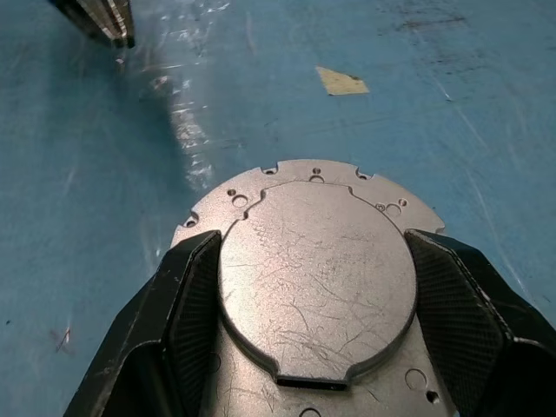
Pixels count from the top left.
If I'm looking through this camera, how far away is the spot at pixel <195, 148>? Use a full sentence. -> The camera sees the spot at pixel <195, 148> at a depth of 6.8 inches.
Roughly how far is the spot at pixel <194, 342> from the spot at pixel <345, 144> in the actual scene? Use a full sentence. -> distance from the spot at pixel <194, 342> to the spot at pixel <345, 144> is roughly 5.2 inches
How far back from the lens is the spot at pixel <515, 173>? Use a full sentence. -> The z-distance from the camera to the spot at pixel <515, 173> is 6.6 inches.
